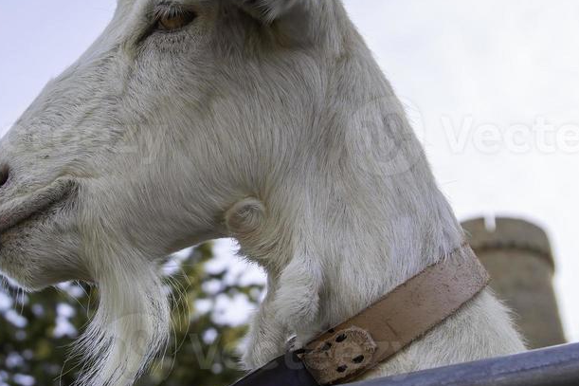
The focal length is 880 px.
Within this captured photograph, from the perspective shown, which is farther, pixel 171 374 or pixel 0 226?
pixel 171 374

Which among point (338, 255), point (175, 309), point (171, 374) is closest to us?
point (338, 255)

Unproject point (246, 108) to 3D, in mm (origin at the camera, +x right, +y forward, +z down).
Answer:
(-96, 1954, -187)

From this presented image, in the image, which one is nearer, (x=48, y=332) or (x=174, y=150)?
(x=174, y=150)

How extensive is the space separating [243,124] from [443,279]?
535 millimetres

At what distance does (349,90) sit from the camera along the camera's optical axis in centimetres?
204

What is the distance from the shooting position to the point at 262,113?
1.95 metres

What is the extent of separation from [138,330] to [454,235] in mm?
733

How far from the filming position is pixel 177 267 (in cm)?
223

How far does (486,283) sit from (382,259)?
261 mm

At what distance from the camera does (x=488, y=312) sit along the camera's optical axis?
1.85m

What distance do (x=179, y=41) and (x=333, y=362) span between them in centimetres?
83

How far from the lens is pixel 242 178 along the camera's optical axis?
6.32 feet

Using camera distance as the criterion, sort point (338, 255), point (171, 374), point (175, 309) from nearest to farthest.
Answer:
1. point (338, 255)
2. point (175, 309)
3. point (171, 374)

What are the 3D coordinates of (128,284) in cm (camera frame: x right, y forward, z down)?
(-36, 196, 20)

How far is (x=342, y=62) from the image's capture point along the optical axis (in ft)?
6.80

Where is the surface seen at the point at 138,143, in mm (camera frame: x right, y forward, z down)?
(-334, 1926, -109)

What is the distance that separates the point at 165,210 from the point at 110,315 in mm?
309

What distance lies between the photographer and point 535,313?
39.2 feet

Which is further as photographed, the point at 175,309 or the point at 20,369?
the point at 20,369

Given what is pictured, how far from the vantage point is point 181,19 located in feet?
6.69

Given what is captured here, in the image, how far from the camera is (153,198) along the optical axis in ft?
6.23

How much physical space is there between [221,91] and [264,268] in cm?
41
